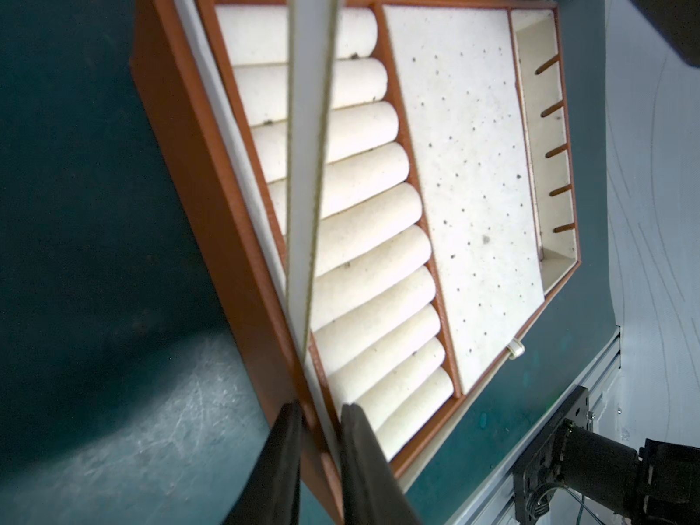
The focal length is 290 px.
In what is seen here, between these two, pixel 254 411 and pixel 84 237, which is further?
pixel 254 411

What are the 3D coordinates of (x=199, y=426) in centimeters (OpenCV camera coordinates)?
(-6.4, 6.5, 12.1)

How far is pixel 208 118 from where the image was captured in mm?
69

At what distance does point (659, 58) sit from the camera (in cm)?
45.3

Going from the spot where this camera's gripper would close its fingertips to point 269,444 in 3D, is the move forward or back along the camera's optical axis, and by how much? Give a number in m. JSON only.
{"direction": "back", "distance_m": 0.021}

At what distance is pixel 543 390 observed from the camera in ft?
1.171

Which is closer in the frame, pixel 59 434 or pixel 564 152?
pixel 59 434

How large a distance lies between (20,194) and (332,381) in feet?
0.376

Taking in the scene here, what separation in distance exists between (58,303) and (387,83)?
0.454 ft

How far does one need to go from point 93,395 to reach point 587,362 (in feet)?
1.860

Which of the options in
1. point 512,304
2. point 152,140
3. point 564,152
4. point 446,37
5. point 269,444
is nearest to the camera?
point 269,444

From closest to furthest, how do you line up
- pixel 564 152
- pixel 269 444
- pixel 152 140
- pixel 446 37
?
1. pixel 269 444
2. pixel 152 140
3. pixel 446 37
4. pixel 564 152

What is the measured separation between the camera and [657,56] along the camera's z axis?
1.484 ft

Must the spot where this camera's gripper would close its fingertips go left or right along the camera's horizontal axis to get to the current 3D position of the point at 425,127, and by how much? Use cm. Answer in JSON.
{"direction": "right", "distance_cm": 4.0}

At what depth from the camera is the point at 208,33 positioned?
6.4cm

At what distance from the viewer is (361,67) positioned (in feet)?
0.340

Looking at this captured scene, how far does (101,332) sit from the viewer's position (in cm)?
9.8

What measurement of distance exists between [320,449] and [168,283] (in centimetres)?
8.0

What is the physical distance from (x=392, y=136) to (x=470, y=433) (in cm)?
24.7

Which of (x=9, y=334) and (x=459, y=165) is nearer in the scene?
(x=9, y=334)

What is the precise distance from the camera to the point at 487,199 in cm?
15.8

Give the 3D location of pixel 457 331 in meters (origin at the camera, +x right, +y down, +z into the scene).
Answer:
(0.049, 0.030, 0.142)

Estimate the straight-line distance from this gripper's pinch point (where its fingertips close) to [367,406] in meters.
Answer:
0.019

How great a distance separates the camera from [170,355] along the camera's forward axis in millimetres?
112

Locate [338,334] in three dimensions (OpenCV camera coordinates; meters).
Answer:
(-0.004, 0.023, 0.103)

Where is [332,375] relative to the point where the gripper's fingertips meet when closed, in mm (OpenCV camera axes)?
(2, -13, 3)

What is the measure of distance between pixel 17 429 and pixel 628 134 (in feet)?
2.362
